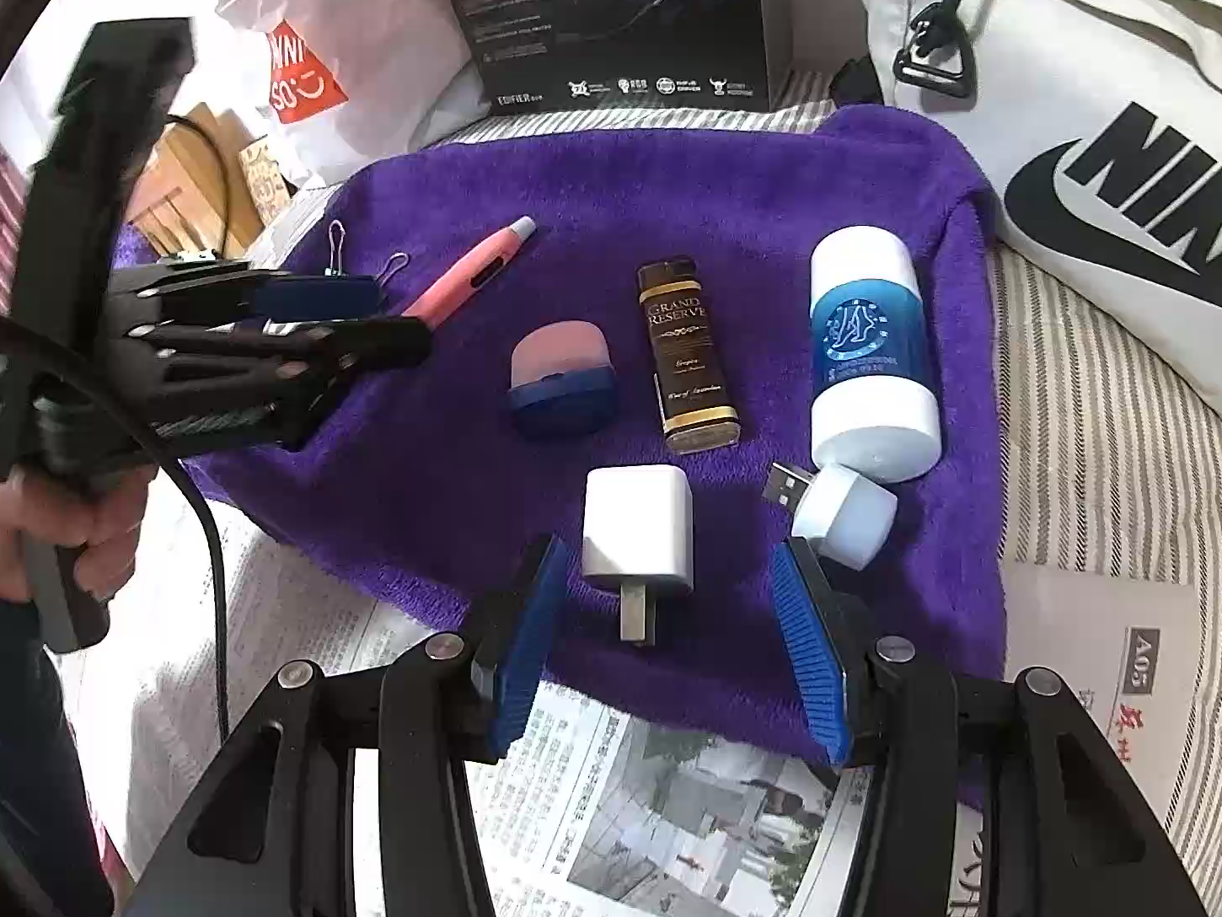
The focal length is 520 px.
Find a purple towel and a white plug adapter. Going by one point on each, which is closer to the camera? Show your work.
Purple towel: at (418, 495), depth ≈ 16.8 cm
White plug adapter: at (639, 510), depth ≈ 12.4 cm
Comparison: 12.4 < 16.8
Closer to the camera: white plug adapter
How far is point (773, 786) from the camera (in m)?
0.109
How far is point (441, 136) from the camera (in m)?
0.333
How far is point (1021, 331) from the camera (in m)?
0.167
